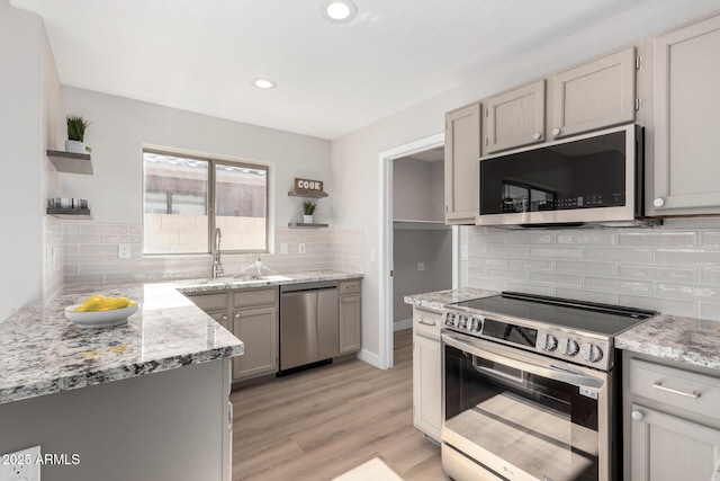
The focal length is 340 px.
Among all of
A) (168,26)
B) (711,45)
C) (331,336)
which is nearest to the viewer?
(711,45)

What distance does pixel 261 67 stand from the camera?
2.47 m

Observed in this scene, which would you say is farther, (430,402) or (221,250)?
(221,250)

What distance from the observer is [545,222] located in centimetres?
183

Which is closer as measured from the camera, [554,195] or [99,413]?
[99,413]

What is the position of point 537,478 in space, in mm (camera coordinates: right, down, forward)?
(784, 1050, 1524)

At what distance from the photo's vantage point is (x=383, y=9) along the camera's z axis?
186cm

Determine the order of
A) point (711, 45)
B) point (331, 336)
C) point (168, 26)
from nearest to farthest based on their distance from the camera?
1. point (711, 45)
2. point (168, 26)
3. point (331, 336)

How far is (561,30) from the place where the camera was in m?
2.05

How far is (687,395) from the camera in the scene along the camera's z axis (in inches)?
47.1

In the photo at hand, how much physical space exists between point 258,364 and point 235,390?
0.28m

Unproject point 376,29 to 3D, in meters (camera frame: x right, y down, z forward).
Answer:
(0.10, -1.24, 2.04)

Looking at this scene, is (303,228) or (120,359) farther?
(303,228)

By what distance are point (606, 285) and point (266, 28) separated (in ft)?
8.06

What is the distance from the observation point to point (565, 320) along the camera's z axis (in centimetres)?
162

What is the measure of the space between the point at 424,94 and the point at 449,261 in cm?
307

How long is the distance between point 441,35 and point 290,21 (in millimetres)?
903

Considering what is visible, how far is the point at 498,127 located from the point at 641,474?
1.81 m

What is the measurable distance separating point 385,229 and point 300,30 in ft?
6.39

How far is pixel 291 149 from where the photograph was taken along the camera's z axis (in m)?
4.00

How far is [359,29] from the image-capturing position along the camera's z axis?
80.2 inches

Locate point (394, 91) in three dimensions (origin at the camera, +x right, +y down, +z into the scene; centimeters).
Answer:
(29, -125, 290)

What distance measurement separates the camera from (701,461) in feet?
3.85
